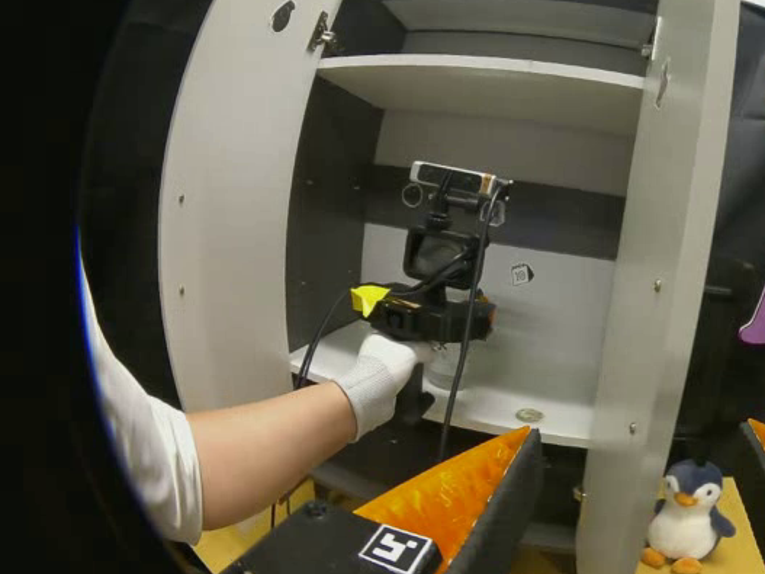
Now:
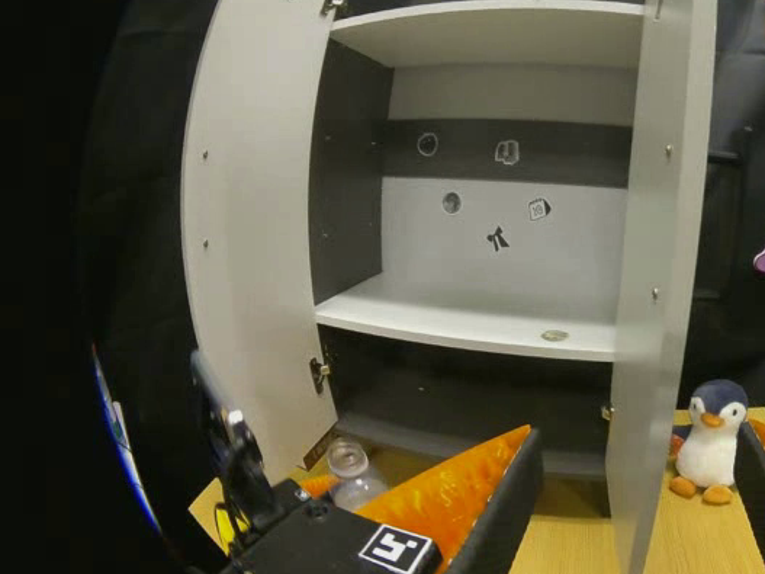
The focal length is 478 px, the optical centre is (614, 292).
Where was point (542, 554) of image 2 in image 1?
out of view
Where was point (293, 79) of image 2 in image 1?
[276, 115]
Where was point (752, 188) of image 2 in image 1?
[742, 259]
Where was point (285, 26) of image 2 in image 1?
[269, 60]
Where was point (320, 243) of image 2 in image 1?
[296, 290]
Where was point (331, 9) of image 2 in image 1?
[319, 45]
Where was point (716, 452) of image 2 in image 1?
[687, 528]
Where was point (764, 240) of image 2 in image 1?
[750, 311]
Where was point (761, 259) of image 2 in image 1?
[746, 330]
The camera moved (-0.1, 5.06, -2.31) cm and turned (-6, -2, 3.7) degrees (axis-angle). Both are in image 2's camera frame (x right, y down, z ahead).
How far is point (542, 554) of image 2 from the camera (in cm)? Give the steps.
In image 1: out of view, so can't triangulate
Estimated depth ≈ 56.4 cm
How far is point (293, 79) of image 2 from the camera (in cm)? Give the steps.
In image 1: (276, 115)
Lens distortion: too large to triangulate
Estimated depth ≈ 43.0 cm
